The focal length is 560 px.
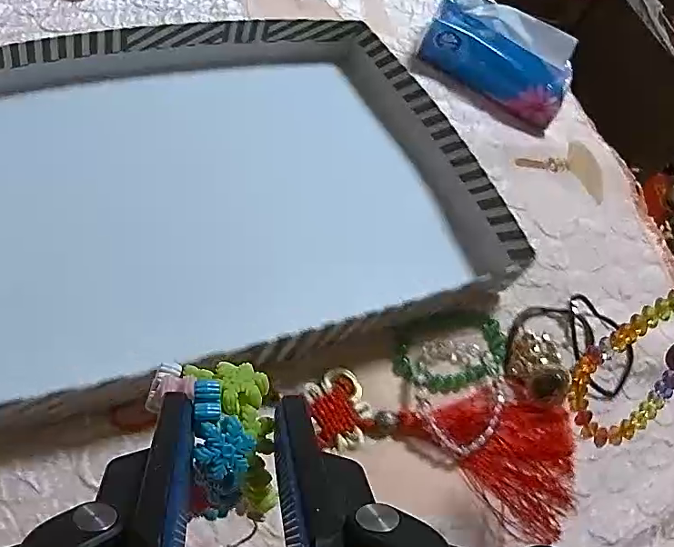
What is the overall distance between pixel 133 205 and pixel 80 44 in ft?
0.392

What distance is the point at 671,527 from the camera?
29.6cm

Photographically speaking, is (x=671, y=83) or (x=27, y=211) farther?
(x=671, y=83)

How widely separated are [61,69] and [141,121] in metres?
0.066

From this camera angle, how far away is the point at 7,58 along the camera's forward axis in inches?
11.09

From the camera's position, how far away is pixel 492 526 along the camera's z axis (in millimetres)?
258

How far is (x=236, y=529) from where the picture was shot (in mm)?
219

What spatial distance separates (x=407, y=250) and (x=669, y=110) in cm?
74.5

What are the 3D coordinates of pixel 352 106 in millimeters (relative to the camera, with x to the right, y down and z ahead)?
(14, -119, 390)

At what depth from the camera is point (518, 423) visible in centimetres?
29.6

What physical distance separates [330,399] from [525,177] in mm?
259

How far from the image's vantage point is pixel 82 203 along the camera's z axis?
0.902 feet

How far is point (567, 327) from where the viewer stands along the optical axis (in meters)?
0.348

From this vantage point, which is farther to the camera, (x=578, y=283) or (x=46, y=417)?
(x=578, y=283)

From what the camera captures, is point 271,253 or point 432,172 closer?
point 271,253

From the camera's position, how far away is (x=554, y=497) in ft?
0.914

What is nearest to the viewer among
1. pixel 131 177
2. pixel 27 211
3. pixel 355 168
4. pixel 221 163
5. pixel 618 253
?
pixel 27 211

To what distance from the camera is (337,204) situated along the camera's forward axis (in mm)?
333

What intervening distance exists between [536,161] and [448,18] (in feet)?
0.454

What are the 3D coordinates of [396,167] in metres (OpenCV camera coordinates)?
(0.040, -0.070, 0.369)

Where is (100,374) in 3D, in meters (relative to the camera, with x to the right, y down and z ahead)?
(-0.105, 0.046, 0.232)

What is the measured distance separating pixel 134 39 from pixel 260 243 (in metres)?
0.161

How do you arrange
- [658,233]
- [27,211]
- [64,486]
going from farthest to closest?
[658,233] > [27,211] > [64,486]
